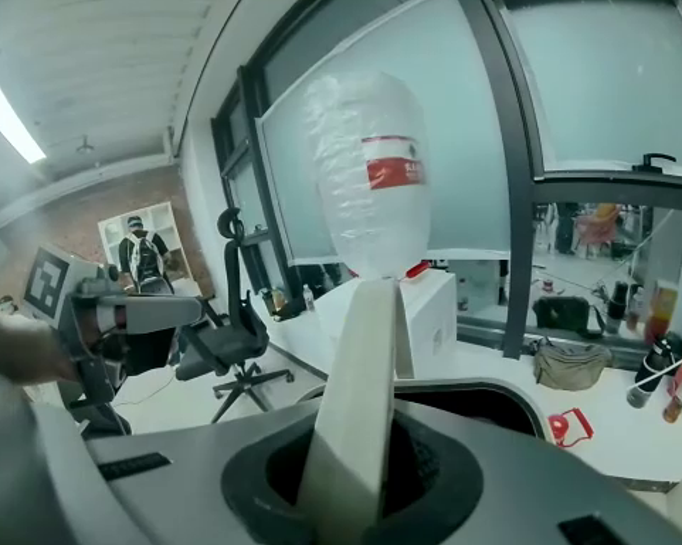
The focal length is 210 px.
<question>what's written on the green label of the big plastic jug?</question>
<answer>the label on the jug is actually red and white, not green, and its writing is too blurry to read.</answer>
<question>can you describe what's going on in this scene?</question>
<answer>it's a wide fisheye view of an indoor room, with gripper parts in the foreground and a large clear plastic jug near the middle. there are dark-framed windows with a white ledge holding bags and bottles on the right. on the left there's a black office chair, a brick wall and a person in the background.</answer>
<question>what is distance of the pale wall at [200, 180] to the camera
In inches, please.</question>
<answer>85</answer>
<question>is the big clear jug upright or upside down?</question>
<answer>upside down</answer>
